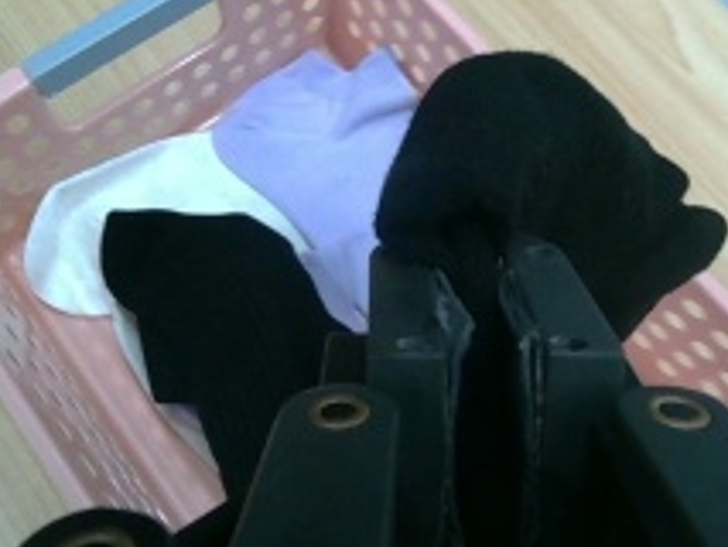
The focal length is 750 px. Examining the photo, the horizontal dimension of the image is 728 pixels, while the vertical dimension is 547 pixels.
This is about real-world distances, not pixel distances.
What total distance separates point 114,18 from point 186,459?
7.01 inches

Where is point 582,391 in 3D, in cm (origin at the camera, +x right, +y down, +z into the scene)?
(2.3, 1.2, 7.6)

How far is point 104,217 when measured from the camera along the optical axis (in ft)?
1.10

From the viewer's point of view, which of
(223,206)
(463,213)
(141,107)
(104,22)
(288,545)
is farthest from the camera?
(223,206)

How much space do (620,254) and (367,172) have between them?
20.1 cm

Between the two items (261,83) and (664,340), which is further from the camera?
(261,83)

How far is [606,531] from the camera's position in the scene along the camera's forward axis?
76 mm

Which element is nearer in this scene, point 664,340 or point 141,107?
point 664,340

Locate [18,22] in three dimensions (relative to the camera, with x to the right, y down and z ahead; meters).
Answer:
(-0.170, -0.125, 0.369)

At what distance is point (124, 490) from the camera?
0.28m

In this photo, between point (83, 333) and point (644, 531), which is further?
point (83, 333)

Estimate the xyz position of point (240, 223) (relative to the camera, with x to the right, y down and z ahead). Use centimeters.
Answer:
(-5.0, -2.0, 30.6)

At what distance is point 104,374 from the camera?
1.056 ft

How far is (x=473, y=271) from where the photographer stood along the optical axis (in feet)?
0.32

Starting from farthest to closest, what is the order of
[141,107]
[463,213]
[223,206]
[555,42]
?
1. [555,42]
2. [223,206]
3. [141,107]
4. [463,213]

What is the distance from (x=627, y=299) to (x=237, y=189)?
22.6 centimetres

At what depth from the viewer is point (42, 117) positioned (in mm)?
287

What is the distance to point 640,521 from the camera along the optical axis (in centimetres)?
6.6

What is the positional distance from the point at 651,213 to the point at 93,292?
24.9 cm

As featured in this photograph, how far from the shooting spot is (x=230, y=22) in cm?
31.5

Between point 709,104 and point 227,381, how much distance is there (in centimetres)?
27.5

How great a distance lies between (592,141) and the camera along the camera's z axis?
0.14 m

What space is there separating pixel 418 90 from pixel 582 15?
114 mm
